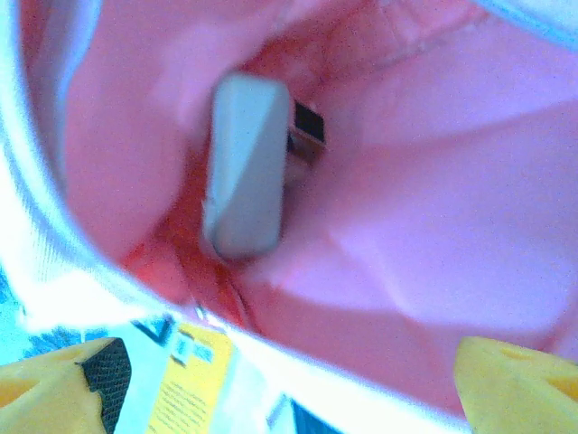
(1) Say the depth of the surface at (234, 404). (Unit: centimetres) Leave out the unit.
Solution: 38.5
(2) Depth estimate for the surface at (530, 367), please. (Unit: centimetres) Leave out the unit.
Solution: 7.1
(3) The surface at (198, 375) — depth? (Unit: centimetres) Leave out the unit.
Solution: 42.2
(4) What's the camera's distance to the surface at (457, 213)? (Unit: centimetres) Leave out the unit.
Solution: 21.0
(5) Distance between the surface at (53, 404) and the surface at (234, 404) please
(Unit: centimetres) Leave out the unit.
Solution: 35.8
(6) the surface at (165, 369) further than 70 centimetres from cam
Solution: No
